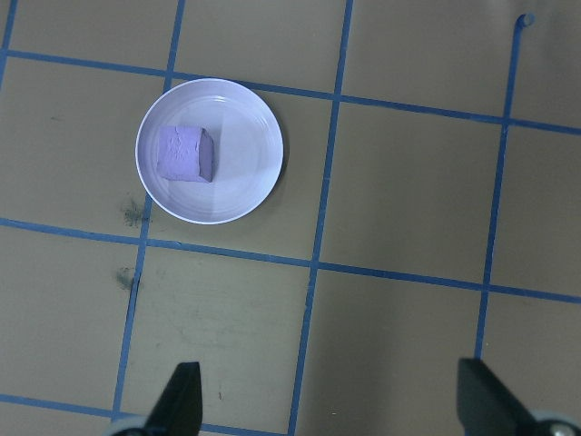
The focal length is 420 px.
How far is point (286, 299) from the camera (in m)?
0.582
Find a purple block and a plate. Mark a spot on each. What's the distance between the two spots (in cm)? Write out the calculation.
Purple block: at (186, 147), depth ≈ 52.8 cm
Plate: at (242, 127), depth ≈ 59.1 cm
Difference in the image plane ≈ 7.4 cm
Depth difference = 59.1 - 52.8 = 6.3 cm
Total distance = sqrt(difference in the image plane^2 + depth difference^2) = sqrt(7.4^2 + 6.3^2) = 9.7 cm
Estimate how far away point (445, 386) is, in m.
0.577
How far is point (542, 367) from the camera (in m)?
0.579
